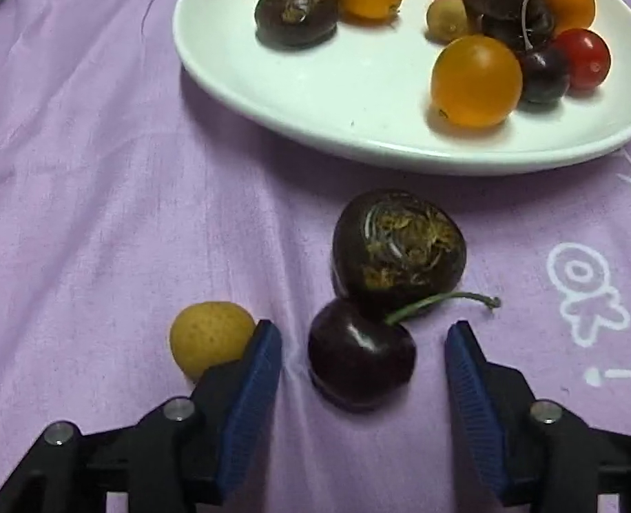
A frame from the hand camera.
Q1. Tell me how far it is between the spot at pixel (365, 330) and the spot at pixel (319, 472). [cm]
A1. 4.3 cm

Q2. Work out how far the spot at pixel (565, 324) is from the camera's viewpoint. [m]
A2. 0.123 m

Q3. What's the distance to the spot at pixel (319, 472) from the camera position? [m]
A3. 0.107 m

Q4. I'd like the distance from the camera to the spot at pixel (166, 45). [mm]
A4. 210 mm

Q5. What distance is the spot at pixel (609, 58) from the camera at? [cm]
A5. 14.7 cm

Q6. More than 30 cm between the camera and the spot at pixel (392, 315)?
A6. No

